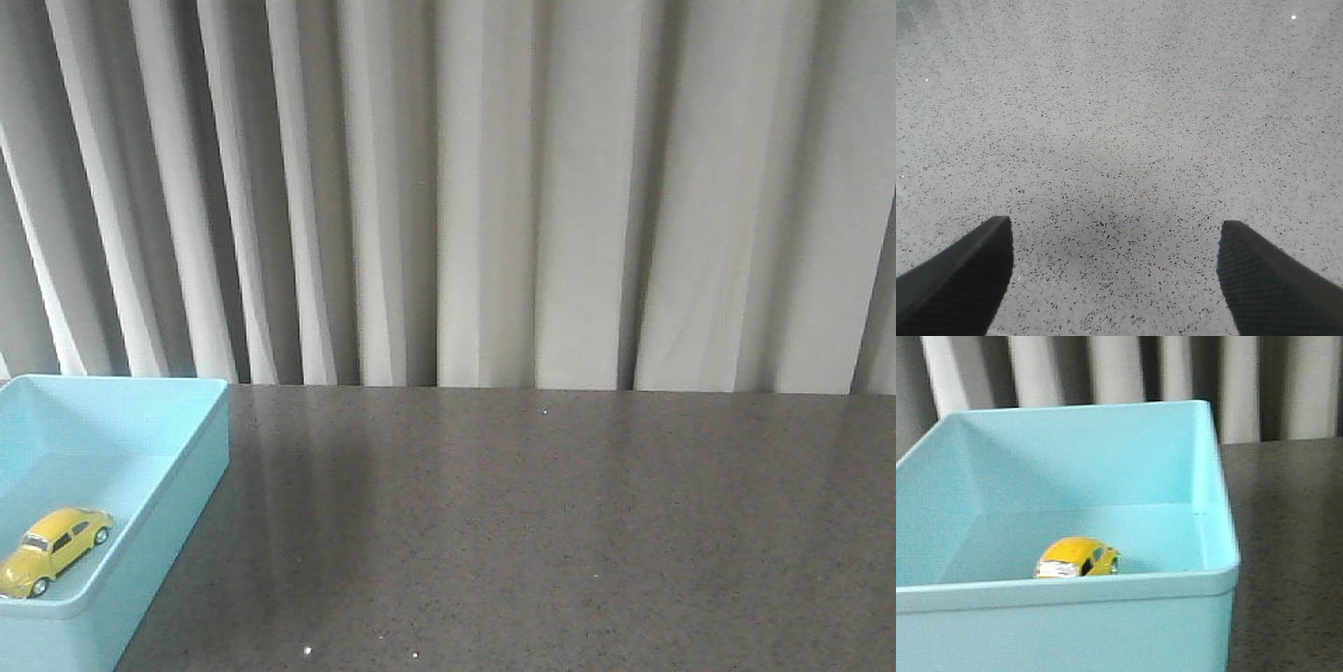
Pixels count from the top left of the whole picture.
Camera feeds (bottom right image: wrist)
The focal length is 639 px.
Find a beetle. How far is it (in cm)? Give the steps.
Pixel: (1077, 557)
Opposite edges: (1040, 558), (1119, 554)
Apparent size = √((1119 − 1040)² + (558 − 554)²) = 79 px
True size ≈ 6.2 cm
Depth = focal length × true size / apparent size = 639 × 6.2 / 79 = 50.1 cm
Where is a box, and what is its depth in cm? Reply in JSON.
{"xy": [1050, 654], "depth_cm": 34.0}
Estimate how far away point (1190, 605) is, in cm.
32.7
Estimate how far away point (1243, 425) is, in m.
0.767
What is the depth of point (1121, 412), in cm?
58.1
